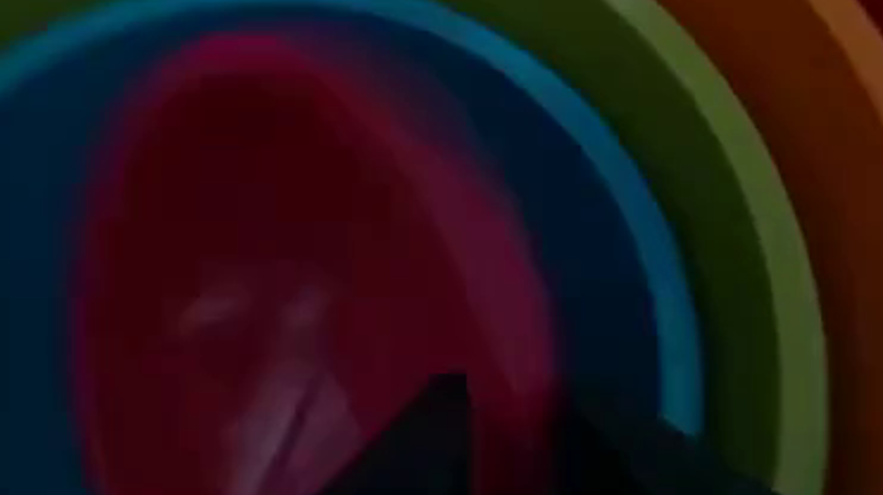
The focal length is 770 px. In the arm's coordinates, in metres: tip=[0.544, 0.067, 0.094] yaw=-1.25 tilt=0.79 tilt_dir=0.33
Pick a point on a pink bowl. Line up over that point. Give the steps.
Pink bowl: pixel (310, 293)
Going straight down, the gripper lands at: (506, 402)
Gap right in the image ≈ -0.032 m
Gap up in the image ≈ 0.027 m
Image right, in the arm's axes = (cos(yaw), sin(yaw)) = (cos(-1.25), sin(-1.25)) = (0.315, -0.949)
Image up, in the arm's axes = (-sin(yaw), cos(yaw)) = (0.949, 0.315)
Move = gap right · image right + gap up · image up = -0.032 · (0.315, -0.949) + 0.027 · (0.949, 0.315) = (0.016, 0.039) m
Target = tip + move = (0.544, 0.067) + (0.016, 0.039) = (0.560, 0.106) m
Distance to move = √(0.016² + 0.039²) = 0.042 m
Already lined up (within 0.02 m)? 0.042 ≥ 0.02, so no
